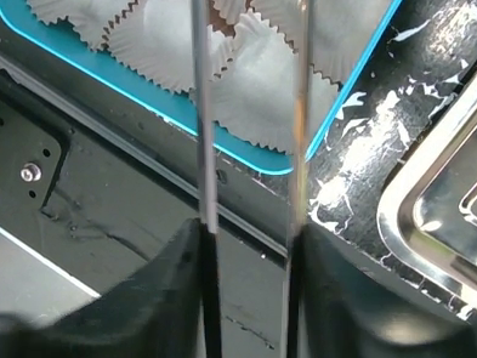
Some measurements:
Input: xyz of the thin shiny metal strip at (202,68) relative to the camera, in millimetres, axes x right, y down, z forward.
Output: (-31, -54, 253)
